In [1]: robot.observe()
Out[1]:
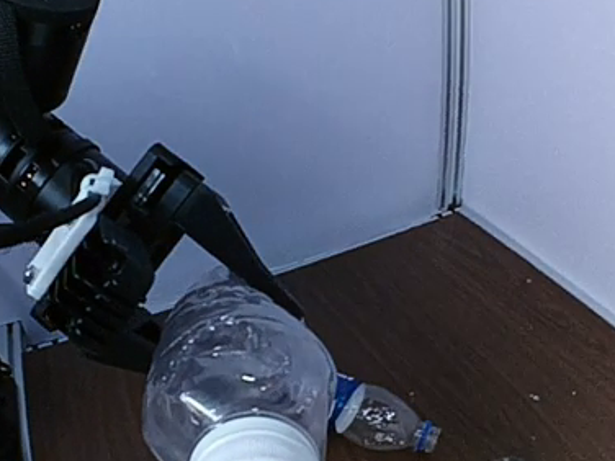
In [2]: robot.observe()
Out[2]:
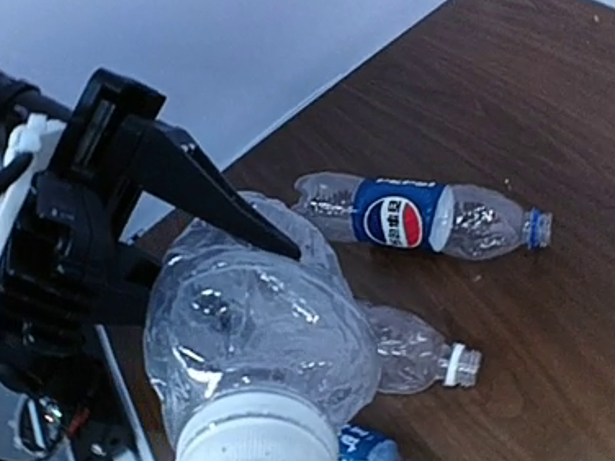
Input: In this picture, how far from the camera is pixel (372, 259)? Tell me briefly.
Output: Relative to the camera, pixel (372, 259) sits at a depth of 50.6 centimetres.
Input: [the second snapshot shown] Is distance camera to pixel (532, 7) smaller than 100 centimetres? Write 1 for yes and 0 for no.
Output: 1
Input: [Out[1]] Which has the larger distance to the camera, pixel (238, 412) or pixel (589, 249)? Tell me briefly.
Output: Comparing pixel (238, 412) with pixel (589, 249), the object at greater depth is pixel (589, 249).
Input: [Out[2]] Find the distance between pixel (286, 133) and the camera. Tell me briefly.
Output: From where the picture was taken, pixel (286, 133) is about 65.9 centimetres away.
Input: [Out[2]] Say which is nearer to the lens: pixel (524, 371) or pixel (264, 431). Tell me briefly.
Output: Of pixel (524, 371) and pixel (264, 431), the shallower in depth is pixel (264, 431).
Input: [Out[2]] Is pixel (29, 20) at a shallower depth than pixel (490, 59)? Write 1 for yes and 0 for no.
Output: 1
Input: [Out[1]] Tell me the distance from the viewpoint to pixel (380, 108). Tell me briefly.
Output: The z-distance from the camera to pixel (380, 108) is 81.1 centimetres.
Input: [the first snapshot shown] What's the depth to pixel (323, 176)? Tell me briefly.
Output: The estimated depth of pixel (323, 176) from the camera is 81.5 centimetres.
